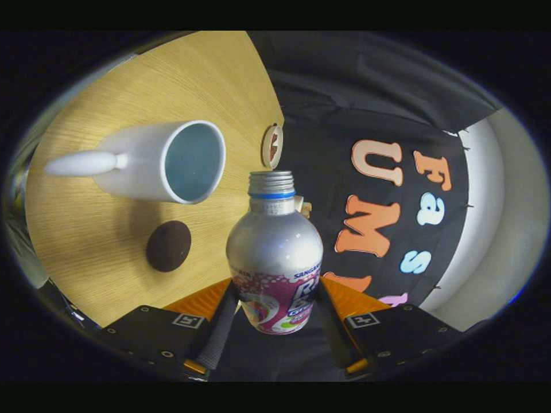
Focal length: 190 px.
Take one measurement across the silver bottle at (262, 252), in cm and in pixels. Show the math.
Actual span ≈ 6.2 cm
Edges: (226, 252), (322, 252)
Span in the image = 322 − 226 = 96 px
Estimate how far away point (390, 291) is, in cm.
79.2
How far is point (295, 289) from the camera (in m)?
0.109
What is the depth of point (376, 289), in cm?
81.4
